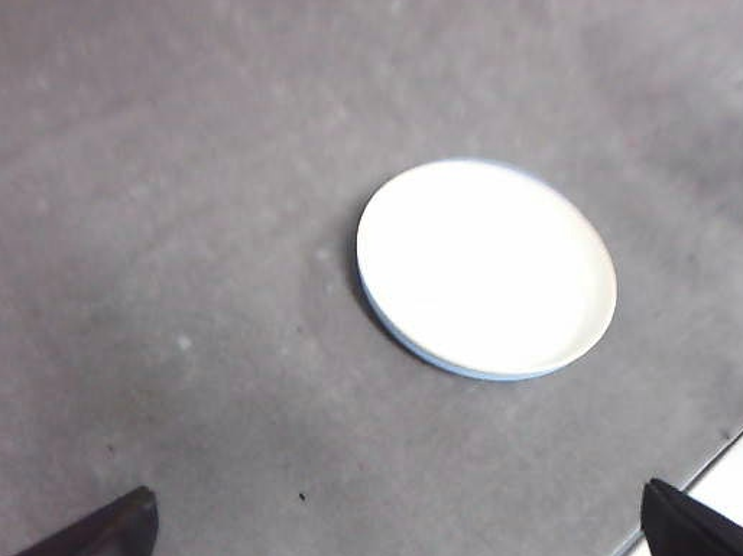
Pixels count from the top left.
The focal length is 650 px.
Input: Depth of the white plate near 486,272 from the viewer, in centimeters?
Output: 51.9 cm.
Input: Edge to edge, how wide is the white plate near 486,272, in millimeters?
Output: About 205 mm, judging by the image.
